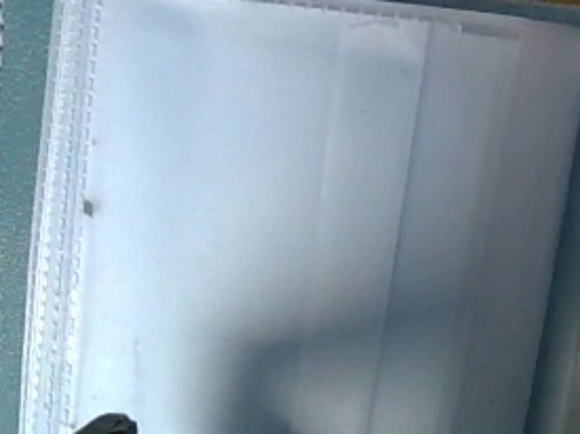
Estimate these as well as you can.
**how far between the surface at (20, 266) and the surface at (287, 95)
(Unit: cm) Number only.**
5.7

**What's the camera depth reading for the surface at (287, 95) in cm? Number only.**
9.4

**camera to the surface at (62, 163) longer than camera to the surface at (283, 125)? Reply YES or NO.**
YES.

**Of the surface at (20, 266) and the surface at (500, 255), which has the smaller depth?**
surface at (500, 255)

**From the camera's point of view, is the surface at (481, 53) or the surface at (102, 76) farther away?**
surface at (102, 76)

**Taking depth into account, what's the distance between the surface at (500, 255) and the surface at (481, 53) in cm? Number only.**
2.2

